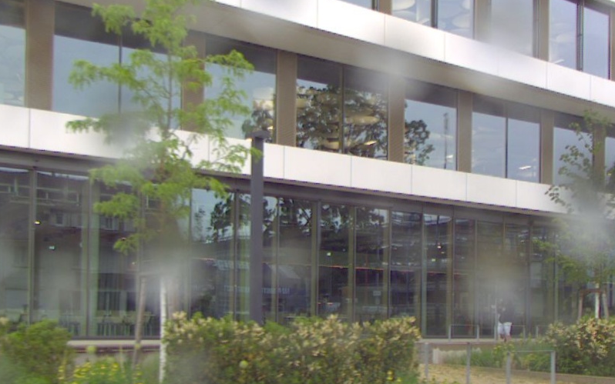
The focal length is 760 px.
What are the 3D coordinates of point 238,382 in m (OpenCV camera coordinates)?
(-0.88, 2.32, 9.38)

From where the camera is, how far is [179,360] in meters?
9.03

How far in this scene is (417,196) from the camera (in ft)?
96.3

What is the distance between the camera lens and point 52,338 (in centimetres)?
1058

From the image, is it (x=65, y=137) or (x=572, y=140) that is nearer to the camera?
(x=572, y=140)

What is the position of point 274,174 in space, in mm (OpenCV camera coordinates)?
(-1099, -528, 25499)

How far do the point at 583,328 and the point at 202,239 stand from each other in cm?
2272

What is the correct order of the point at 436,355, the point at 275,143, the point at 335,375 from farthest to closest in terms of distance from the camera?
the point at 275,143 → the point at 436,355 → the point at 335,375

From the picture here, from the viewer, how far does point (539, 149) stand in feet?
108

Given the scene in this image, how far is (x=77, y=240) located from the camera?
185ft

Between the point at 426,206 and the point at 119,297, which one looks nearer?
the point at 426,206

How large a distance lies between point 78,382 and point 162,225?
361 centimetres

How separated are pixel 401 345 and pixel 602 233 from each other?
29.3 ft

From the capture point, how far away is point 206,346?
9.14 metres

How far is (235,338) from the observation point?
31.3 ft

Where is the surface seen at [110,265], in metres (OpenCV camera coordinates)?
(-15.07, 5.32, 57.35)

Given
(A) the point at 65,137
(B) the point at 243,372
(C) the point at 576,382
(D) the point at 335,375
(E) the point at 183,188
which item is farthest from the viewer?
(A) the point at 65,137

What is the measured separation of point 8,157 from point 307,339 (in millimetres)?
14009

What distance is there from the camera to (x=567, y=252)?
1772 cm

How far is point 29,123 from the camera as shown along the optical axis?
20878 mm

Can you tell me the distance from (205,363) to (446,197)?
21913 mm

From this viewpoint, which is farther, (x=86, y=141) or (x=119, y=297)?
(x=119, y=297)

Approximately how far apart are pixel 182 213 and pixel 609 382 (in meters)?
7.90
